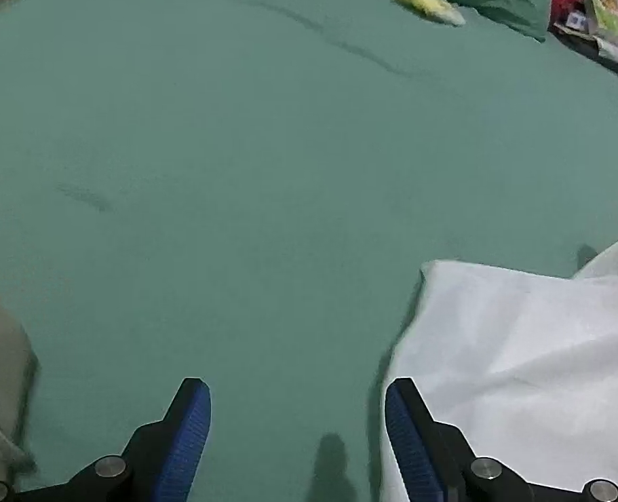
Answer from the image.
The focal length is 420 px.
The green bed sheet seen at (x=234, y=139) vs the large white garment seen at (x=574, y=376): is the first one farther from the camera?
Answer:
yes
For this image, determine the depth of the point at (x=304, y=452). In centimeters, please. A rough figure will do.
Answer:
14
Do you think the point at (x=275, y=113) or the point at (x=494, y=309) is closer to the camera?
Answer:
point at (x=494, y=309)
